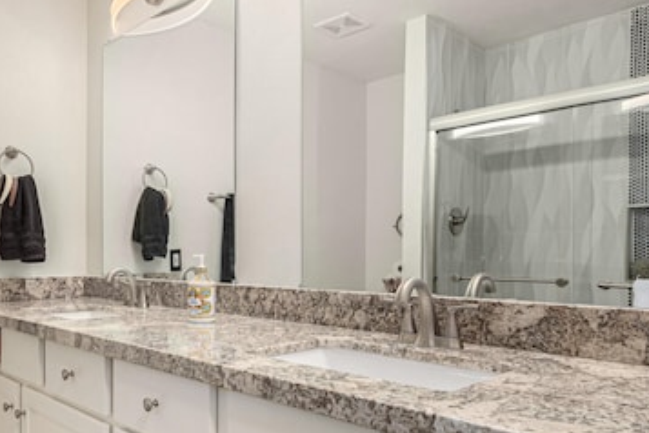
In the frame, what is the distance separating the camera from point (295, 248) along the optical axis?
1.64 m

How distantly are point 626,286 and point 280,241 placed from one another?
90 cm

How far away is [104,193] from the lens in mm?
2277

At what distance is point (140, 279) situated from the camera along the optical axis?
6.67 ft

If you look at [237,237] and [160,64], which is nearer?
[237,237]

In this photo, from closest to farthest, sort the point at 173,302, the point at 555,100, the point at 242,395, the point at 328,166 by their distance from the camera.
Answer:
the point at 242,395, the point at 555,100, the point at 328,166, the point at 173,302

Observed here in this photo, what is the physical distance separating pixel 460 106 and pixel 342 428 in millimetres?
827

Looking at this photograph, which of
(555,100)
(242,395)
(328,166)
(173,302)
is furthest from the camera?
(173,302)

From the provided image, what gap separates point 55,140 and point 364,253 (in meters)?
1.60

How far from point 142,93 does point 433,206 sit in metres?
1.38

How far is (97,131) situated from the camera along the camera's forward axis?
236 centimetres

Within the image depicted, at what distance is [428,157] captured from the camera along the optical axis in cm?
137

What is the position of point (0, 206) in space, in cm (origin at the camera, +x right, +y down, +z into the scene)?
(-133, -5, 204)

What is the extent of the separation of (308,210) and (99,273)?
1.20 m

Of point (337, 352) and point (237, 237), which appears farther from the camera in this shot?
point (237, 237)

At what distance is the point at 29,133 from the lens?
7.18 ft

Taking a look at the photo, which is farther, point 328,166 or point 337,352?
point 328,166

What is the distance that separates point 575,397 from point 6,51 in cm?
233

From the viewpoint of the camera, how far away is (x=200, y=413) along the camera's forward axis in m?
0.97

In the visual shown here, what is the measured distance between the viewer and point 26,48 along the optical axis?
2.20 metres

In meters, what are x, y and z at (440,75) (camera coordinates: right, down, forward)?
(0.26, -0.33, 1.37)

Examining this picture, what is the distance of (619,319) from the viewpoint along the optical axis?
1.08 m

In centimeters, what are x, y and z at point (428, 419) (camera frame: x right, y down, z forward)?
(12, 25, 68)
